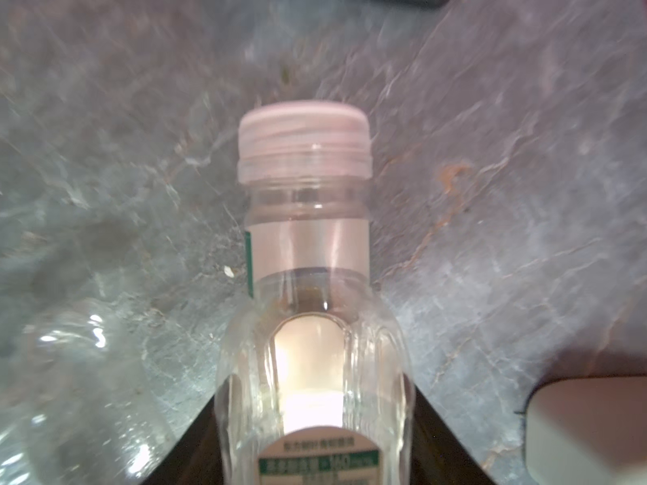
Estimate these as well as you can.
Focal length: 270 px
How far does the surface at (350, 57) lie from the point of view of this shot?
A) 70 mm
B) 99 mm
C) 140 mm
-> C)
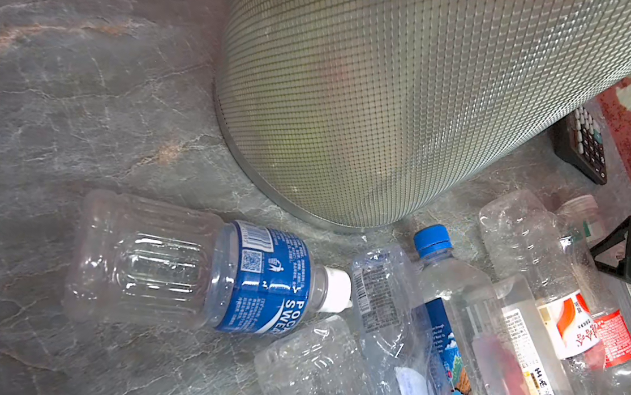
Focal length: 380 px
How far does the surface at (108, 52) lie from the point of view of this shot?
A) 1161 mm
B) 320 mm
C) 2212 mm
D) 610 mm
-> B)
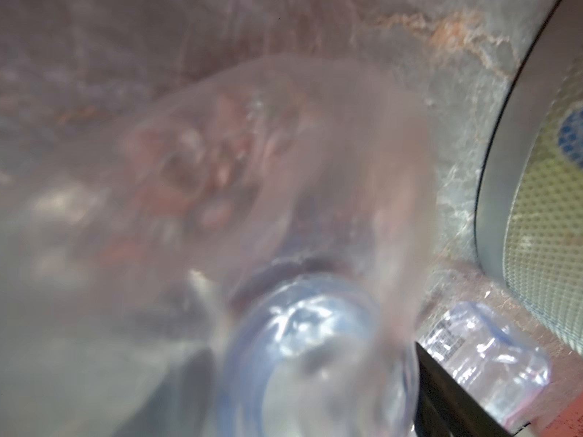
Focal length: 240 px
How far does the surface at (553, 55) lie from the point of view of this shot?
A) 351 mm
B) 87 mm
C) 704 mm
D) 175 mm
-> B)
